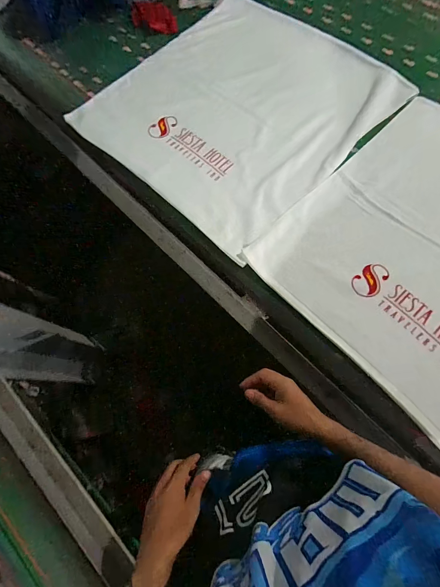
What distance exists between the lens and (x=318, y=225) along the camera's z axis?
70.8 cm

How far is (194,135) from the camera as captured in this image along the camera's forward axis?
2.801ft

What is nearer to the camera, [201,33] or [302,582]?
[302,582]

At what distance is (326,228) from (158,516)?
2.178ft

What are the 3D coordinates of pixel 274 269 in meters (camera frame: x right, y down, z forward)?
(0.128, -0.054, 0.669)

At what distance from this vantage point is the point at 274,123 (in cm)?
83.4

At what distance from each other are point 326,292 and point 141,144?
2.179 feet

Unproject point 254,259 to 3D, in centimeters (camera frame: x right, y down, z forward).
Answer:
(8.1, -7.9, 67.5)

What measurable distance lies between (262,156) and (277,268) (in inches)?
12.97

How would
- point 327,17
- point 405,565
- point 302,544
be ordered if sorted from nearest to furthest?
point 405,565 → point 302,544 → point 327,17

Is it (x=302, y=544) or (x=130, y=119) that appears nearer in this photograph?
(x=302, y=544)

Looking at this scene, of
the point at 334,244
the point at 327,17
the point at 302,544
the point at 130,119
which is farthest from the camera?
the point at 327,17

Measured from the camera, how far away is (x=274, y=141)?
0.809 meters

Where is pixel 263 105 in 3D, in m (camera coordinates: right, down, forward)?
(0.128, -0.548, 0.870)

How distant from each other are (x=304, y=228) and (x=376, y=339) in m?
0.302

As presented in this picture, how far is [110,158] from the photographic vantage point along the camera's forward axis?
83.5 centimetres

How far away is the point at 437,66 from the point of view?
914mm

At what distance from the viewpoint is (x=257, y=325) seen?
65.1 cm

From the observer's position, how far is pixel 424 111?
78.6 cm

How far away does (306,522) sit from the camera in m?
0.306

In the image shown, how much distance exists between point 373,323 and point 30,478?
2.421 feet

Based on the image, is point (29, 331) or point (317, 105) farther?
point (317, 105)

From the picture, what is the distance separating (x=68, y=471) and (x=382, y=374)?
0.652 meters
